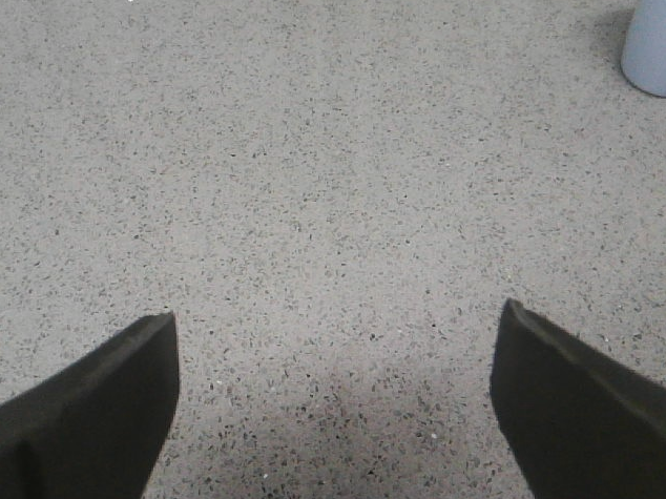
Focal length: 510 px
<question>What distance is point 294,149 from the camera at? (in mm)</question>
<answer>339 mm.</answer>
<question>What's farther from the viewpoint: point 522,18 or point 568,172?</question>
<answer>Point 522,18.</answer>
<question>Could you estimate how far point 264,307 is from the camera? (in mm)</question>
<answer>286 mm.</answer>
